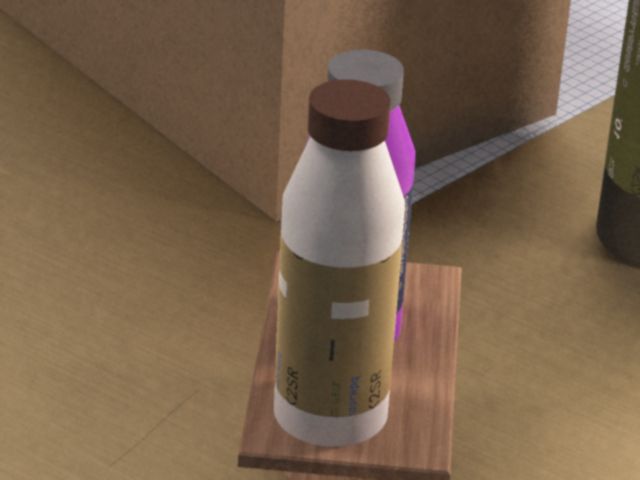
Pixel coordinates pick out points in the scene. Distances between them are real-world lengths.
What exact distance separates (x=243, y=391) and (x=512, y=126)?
0.928 feet

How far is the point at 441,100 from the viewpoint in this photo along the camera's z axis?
1.086 metres

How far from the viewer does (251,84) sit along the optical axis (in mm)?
1027

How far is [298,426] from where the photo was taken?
0.799m

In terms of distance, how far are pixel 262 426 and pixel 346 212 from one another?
0.371ft

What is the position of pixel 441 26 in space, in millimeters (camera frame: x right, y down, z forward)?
(64, -112, 1058)

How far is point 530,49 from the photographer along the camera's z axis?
1.113 m

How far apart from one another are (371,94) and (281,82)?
266 mm

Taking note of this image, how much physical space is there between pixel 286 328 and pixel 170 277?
0.766 ft

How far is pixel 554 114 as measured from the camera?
1.154 metres

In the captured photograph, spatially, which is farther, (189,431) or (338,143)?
(189,431)

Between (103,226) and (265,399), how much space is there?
9.68 inches

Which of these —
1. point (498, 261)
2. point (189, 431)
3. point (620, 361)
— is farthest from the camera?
point (498, 261)

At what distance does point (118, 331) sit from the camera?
966 millimetres

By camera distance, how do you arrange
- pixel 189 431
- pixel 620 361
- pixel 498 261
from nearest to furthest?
pixel 189 431, pixel 620 361, pixel 498 261

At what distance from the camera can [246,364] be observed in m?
0.949

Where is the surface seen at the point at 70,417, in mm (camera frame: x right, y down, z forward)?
(-113, 80, 911)

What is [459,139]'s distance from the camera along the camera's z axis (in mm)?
1112

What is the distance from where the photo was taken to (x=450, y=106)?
3.587 ft

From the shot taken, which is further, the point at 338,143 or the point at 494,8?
the point at 494,8

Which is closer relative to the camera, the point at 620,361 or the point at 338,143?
the point at 338,143

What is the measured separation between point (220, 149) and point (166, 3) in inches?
3.25

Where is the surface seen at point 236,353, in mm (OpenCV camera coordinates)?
(-40, 54, 956)
